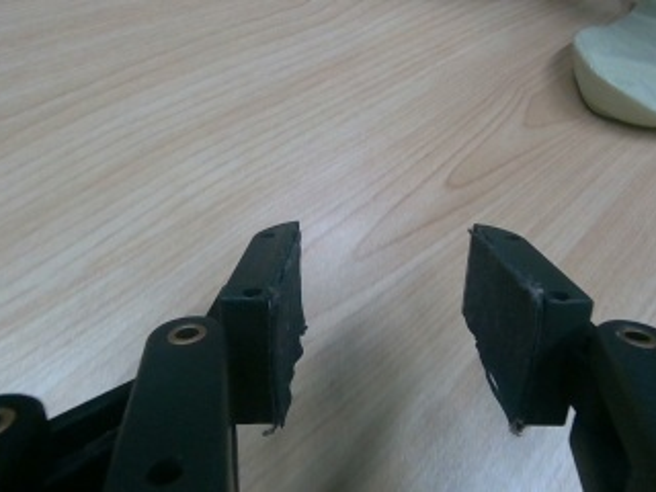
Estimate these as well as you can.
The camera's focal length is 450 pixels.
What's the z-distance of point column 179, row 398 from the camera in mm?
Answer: approximately 58 millimetres
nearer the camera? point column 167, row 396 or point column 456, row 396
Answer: point column 167, row 396
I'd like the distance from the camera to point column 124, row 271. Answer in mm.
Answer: approximately 130 millimetres
